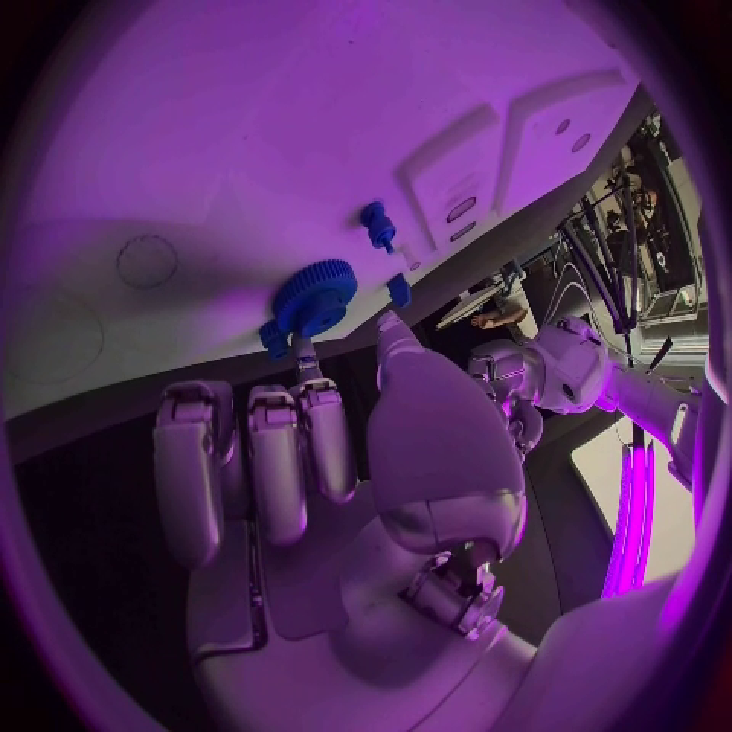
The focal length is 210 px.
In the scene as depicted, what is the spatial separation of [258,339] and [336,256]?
87 millimetres

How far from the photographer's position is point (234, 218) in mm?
59

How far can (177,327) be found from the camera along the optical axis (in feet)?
0.27

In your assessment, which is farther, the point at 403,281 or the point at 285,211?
the point at 403,281

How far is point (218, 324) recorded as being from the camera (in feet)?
0.35

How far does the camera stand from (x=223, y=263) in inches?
2.87

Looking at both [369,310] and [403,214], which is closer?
[403,214]

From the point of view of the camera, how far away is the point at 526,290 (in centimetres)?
105.7

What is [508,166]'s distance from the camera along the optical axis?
3.40 inches

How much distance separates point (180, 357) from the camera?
0.11 m

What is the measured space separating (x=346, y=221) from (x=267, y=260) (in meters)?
0.04

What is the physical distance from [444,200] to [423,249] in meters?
0.07

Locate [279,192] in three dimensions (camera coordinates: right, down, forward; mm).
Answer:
(-29, -50, 61)

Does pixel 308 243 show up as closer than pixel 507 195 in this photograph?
Yes

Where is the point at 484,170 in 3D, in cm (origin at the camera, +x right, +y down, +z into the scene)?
(7.0, -8.9, 8.3)

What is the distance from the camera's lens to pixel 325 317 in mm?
139

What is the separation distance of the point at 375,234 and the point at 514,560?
1.99 meters

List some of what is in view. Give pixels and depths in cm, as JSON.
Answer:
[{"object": "blue gear", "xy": [317, 295], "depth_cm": 12.2}, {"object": "small blue peg", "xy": [377, 224], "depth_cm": 9.3}]
